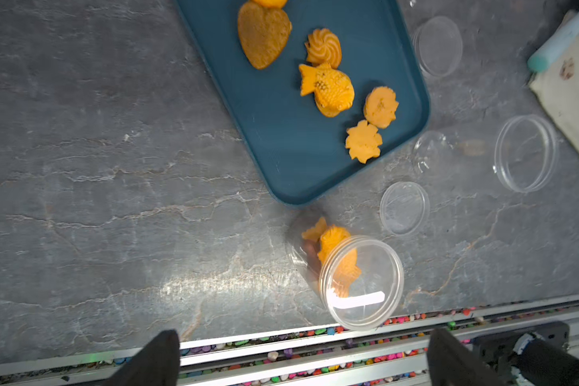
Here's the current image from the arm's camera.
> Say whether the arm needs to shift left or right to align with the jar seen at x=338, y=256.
Right for the jar seen at x=338, y=256.
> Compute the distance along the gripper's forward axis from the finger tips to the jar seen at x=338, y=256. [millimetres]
Approximately 89mm.
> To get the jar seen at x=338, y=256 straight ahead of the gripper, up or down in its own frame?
Shift down.
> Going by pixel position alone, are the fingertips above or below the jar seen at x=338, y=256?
The fingertips appear below the jar seen at x=338, y=256 in the frame.
